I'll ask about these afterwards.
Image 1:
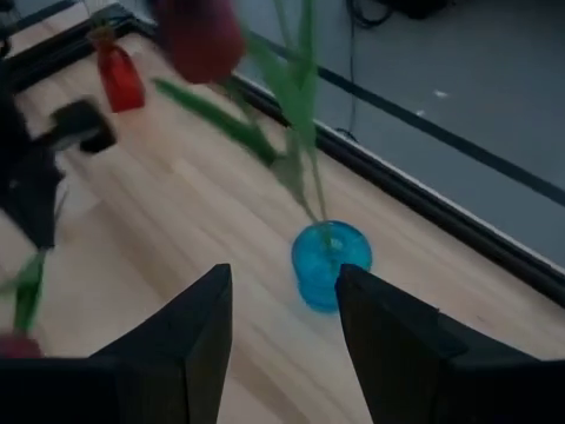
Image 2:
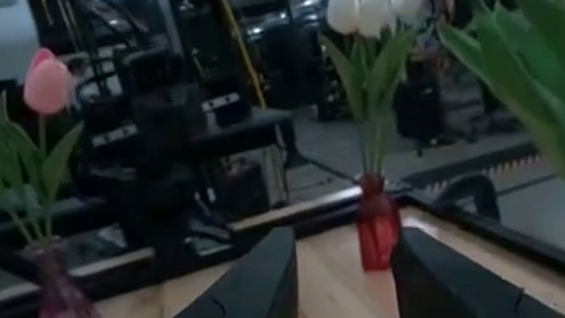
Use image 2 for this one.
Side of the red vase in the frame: right.
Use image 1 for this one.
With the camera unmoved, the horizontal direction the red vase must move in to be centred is right.
